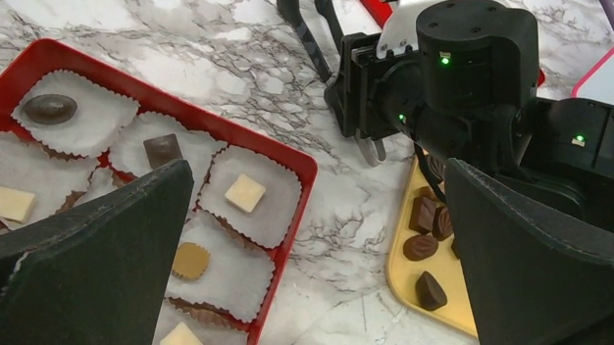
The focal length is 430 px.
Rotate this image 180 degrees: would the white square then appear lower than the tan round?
Yes.

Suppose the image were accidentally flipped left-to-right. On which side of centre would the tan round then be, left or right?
Right.

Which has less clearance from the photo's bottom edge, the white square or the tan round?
The tan round.

